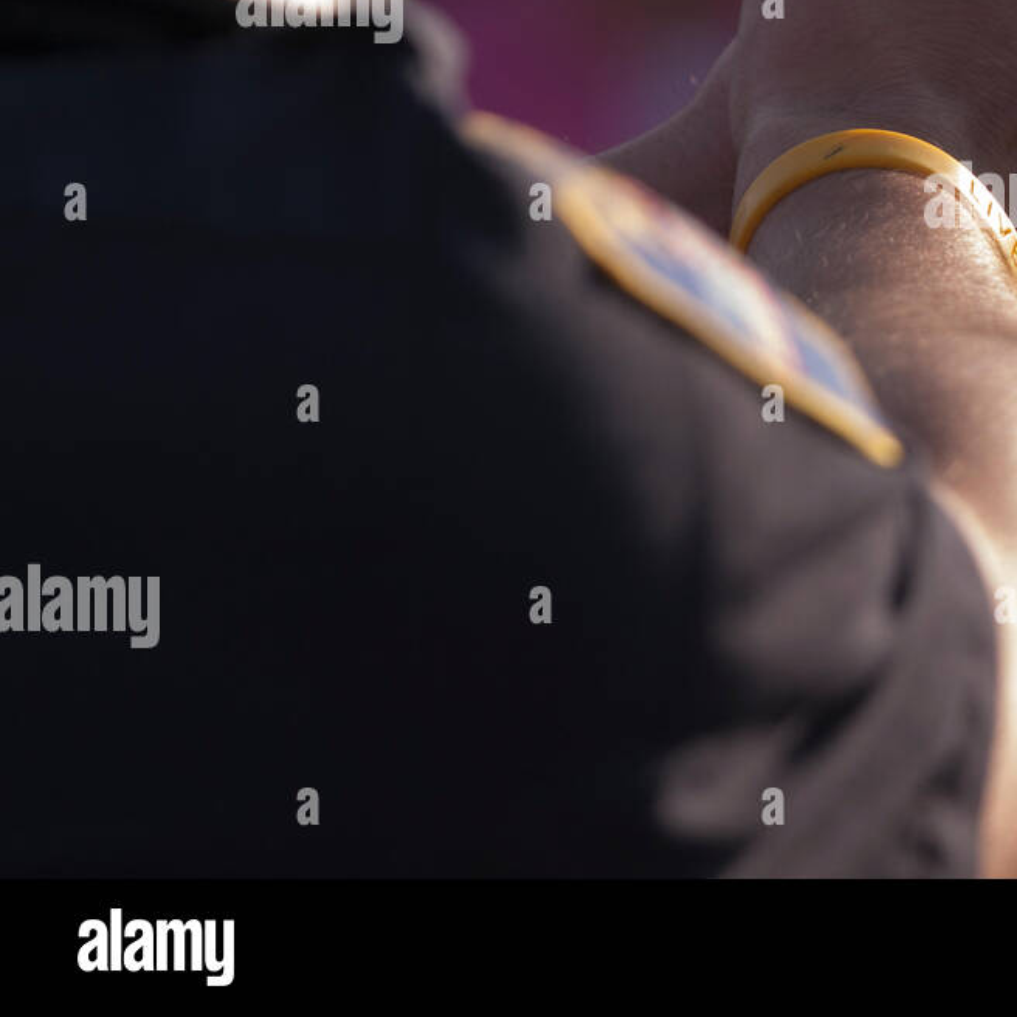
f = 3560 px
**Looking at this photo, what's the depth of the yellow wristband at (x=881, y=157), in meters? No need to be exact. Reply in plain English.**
The estimated depth of the yellow wristband at (x=881, y=157) from the camera is 0.79 m.

